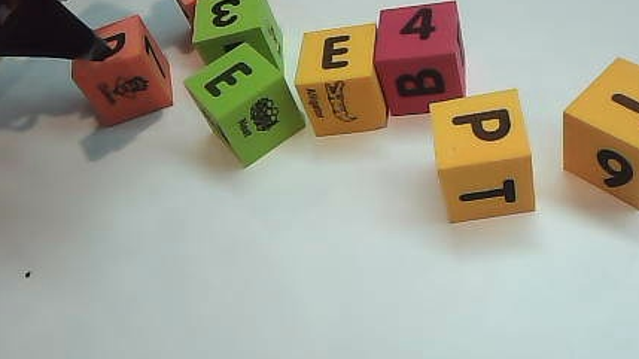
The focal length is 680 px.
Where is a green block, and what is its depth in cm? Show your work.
Pixel: (242, 93)
Opposite edges: (219, 58), (277, 145)
Size in the image = √((277 − 219)² + (145 − 58)²) = 105 px
True size ≈ 6.9 cm
Depth = focal length × true size ÷ size in the image = 680 × 6.9 ÷ 105 = 44.7 cm
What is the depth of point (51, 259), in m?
0.44
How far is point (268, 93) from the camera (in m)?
0.43
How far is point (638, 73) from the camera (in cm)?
36.7
